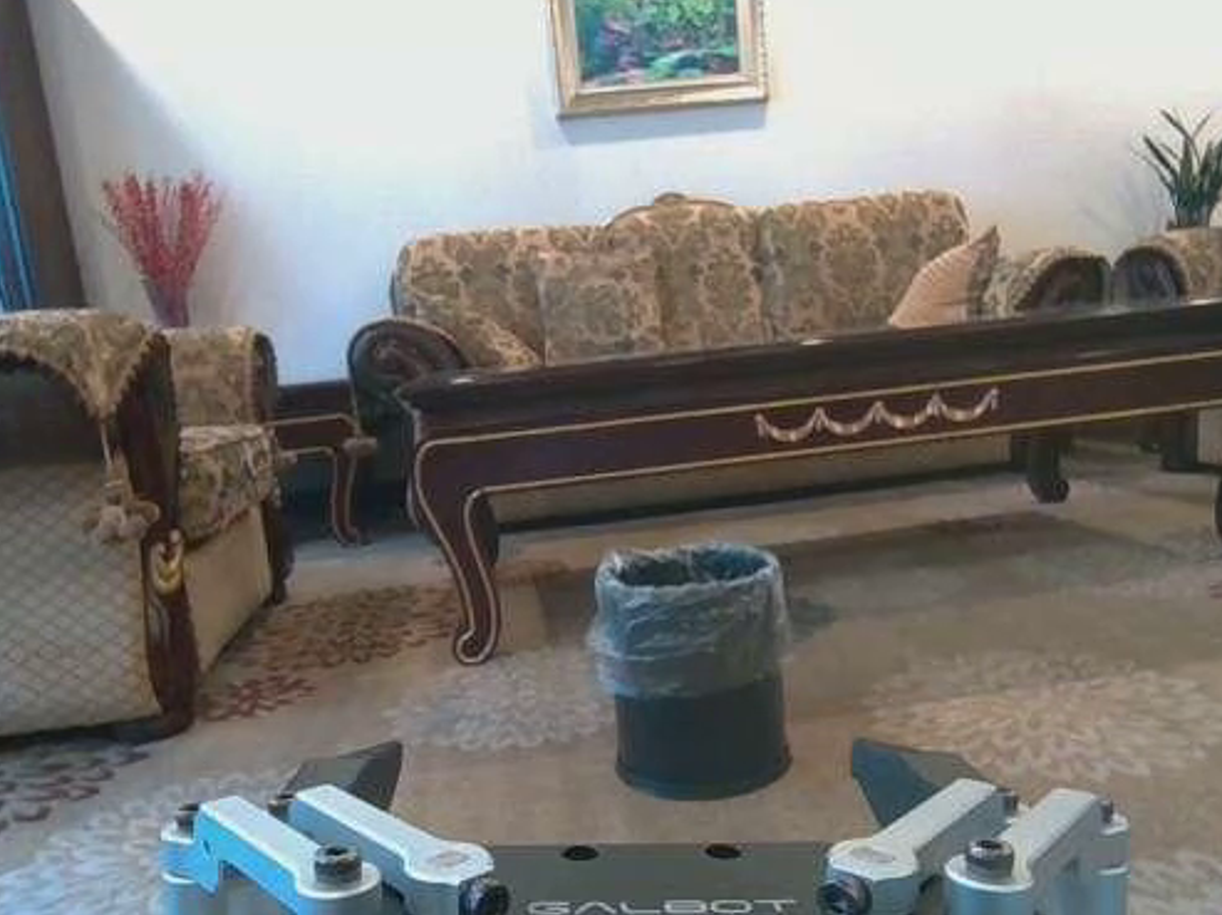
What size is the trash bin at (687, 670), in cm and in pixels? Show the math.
True size ≈ 33.5 cm
Edges: (686, 549), (690, 797)
Size in the image = sqrt((690 - 686)^2 + (797 - 549)^2) = 248 px
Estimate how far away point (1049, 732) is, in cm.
125.1
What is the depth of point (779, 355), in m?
1.658
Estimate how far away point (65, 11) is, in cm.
335.8
